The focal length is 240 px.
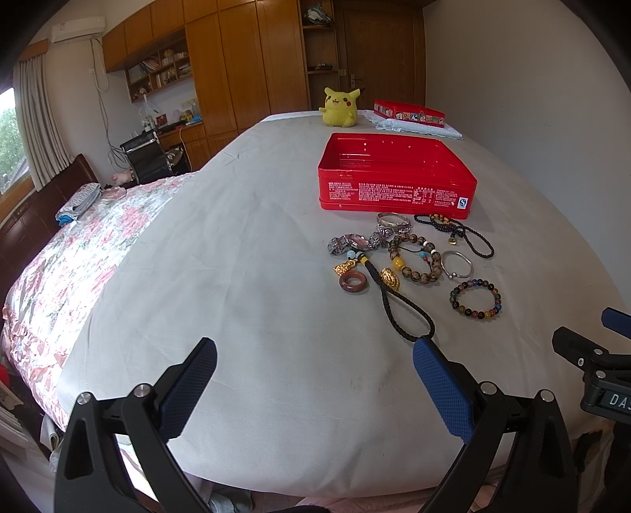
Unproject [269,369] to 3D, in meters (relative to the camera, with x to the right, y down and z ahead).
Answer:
(-0.040, 0.086, 0.193)

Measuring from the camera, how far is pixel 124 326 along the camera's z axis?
0.229 m

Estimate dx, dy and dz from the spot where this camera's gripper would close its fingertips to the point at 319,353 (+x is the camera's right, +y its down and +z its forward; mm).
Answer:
(4, 38, 70)

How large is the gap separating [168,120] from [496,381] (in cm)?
366.9

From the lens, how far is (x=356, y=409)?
16.3 centimetres

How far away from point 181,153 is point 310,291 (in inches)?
103.91

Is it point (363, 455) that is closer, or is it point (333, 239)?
point (363, 455)

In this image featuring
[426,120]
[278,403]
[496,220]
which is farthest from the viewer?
[426,120]

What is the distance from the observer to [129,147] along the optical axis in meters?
1.573

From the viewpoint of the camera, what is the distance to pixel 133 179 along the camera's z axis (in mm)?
1888

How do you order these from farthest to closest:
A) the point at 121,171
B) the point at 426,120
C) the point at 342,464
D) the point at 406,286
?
the point at 121,171 > the point at 426,120 > the point at 406,286 > the point at 342,464

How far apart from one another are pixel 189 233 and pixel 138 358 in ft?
0.727

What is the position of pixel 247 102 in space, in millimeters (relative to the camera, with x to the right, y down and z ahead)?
(-655, -1591, 1840)

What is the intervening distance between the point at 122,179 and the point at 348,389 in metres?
2.886

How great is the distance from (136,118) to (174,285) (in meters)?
3.316

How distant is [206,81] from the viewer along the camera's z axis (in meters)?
1.640

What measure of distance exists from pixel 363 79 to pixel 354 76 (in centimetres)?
9.9

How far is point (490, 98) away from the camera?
1.003 m

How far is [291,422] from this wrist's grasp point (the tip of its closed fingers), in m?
0.090

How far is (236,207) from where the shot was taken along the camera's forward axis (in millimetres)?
396

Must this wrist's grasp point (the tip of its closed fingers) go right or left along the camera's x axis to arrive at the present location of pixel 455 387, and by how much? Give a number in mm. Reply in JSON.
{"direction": "right", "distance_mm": 48}

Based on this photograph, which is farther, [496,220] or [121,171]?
[121,171]

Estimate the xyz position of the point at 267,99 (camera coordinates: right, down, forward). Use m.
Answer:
(-0.448, -1.587, 1.835)

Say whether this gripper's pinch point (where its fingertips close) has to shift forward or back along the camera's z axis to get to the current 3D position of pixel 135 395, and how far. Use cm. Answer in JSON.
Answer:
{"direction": "back", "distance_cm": 7.6}

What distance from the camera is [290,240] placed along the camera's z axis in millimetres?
315

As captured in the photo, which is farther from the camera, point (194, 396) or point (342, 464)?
point (342, 464)

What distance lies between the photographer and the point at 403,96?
2161mm
